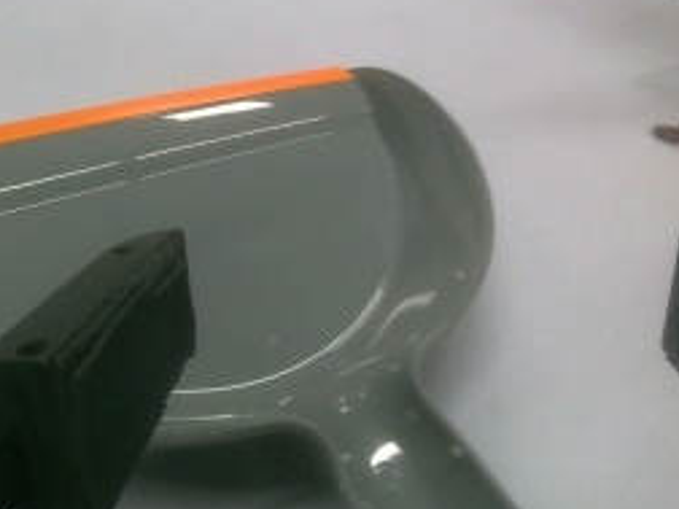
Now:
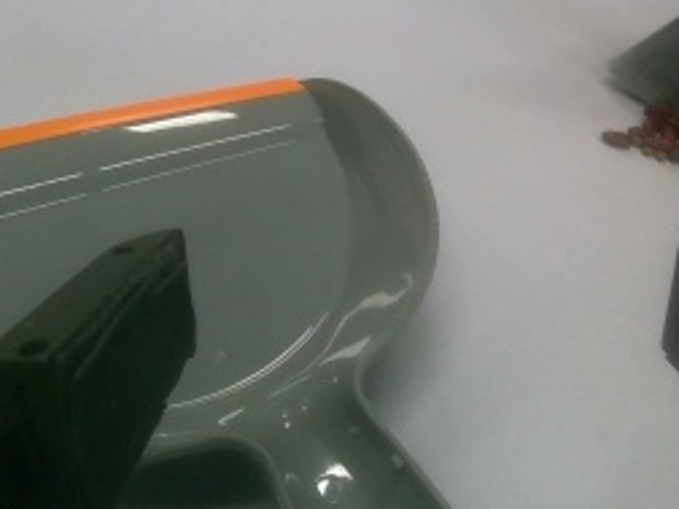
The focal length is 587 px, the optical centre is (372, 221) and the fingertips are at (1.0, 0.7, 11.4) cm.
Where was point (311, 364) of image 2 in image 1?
[365, 351]
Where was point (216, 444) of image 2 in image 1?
[275, 427]
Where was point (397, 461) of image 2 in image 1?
[457, 452]
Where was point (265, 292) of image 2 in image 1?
[313, 280]
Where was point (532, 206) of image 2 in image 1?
[582, 200]
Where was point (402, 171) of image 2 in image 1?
[452, 163]
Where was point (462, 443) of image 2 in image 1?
[513, 436]
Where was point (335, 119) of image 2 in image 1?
[383, 109]
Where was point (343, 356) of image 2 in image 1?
[401, 343]
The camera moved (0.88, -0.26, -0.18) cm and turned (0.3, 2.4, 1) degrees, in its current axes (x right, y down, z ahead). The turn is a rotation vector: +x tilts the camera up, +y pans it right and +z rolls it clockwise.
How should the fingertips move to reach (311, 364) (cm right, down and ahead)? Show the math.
Same point in image 1: (365, 351)
Lens distortion: small
Corrected for the turn = (365, 351) rotated by (-0.3, -2.4, -1) degrees = (343, 355)
Disparity in x = 343 − 311 = 32 px
Pixels from centre = 343 − 372 = -29 px
Depth = (focal length × move right − pixels from centre × move ahead) / disparity = (587 × 0.88 − (-29) × (-0.18)) / 32 = (516.56 − 5.22) / 32 = 511.34 / 32 = 16.0 cm
Right of the camera = (x − centre x) × depth / focal length = (311 − 372) × 16.0 / 587 = -1.7 cm
Down from the camera = (y − centre y) × depth / focal length = (364 − 221) × 16.0 / 587 = 3.9 cm
Offset = (right, down, depth) − fingertips = (-1.7, 3.9, 16.0) − (1.0, 0.7, 11.4) = (-2.7, 3.2, 4.6) cm
Would the fingertips close on that exact spot? no
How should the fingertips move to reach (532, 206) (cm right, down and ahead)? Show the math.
Same point in image 1: (582, 200)
Lens distortion: small
Corrected for the turn = (582, 200) rotated by (-0.3, -2.4, -1) degrees = (554, 200)
Disparity in x = 554 − 532 = 22 px
Pixels from centre = 554 − 372 = 182 px
Depth = (focal length × move right − pixels from centre × move ahead) / disparity = (587 × 0.88 − 182 × (-0.18)) / 22 = (516.56 − (-32.76)) / 22 = 549.32 / 22 = 25.0 cm
Right of the camera = (x − centre x) × depth / focal length = (532 − 372) × 25.0 / 587 = 6.8 cm
Down from the camera = (y − centre y) × depth / focal length = (206 − 221) × 25.0 / 587 = -0.6 cm
Offset = (right, down, depth) − fingertips = (6.8, -0.6, 25.0) − (1.0, 0.7, 11.4) = (5.8, -1.3, 13.6) cm
Would the fingertips close on that exact spot? no
